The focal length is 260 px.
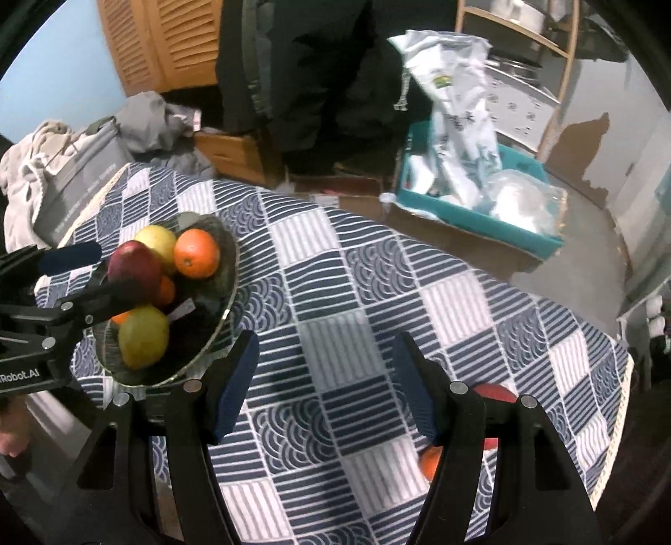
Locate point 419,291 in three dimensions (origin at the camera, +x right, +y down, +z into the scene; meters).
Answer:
(0.111, 0.024, 0.289)

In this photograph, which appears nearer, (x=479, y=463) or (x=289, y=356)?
(x=479, y=463)

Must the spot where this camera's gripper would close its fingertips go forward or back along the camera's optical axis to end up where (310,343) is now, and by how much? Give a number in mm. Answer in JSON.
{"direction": "forward", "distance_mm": 127}

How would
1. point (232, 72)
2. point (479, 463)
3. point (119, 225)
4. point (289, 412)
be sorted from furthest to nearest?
point (232, 72) > point (119, 225) > point (289, 412) > point (479, 463)

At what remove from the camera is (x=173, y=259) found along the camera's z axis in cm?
30.0

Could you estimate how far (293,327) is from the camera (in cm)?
25.9

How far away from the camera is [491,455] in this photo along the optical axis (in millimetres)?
193

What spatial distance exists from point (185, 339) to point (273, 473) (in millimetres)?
185

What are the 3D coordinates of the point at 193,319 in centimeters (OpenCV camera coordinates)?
(-16.4, 6.0, 29.1)

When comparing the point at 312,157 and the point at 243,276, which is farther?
the point at 312,157

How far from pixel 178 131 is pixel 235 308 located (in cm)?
78.5

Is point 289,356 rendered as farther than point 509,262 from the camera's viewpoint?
No

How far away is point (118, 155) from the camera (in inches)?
17.94

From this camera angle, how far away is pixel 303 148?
1.747 ft

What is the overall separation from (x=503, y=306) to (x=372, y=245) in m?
0.187

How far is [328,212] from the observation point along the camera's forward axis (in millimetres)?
338

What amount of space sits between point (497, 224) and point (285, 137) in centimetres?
45.3

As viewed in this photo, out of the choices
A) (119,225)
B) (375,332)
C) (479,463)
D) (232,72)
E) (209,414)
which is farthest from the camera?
(232,72)

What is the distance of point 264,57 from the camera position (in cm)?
37.6

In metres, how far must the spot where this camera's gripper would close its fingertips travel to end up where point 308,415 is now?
0.145

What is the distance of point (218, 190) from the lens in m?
0.384

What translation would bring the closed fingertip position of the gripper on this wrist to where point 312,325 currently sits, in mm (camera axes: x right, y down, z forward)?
(-13, 19, 134)

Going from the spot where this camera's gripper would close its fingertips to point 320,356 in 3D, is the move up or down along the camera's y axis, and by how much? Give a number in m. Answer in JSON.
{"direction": "down", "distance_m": 0.050}

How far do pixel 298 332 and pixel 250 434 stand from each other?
0.117 m

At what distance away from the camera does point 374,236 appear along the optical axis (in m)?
0.317

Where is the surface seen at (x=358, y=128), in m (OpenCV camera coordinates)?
(0.078, -0.325, 0.525)

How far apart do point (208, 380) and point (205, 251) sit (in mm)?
242
